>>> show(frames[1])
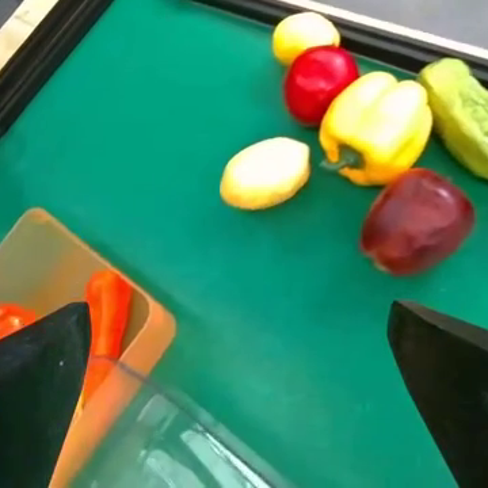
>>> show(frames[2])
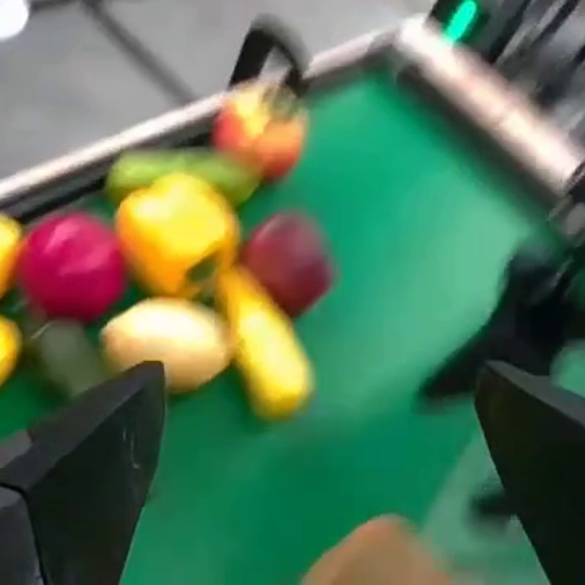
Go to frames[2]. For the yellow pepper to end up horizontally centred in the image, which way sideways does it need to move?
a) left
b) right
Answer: b) right
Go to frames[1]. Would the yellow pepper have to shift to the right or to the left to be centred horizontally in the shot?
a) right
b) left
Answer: b) left
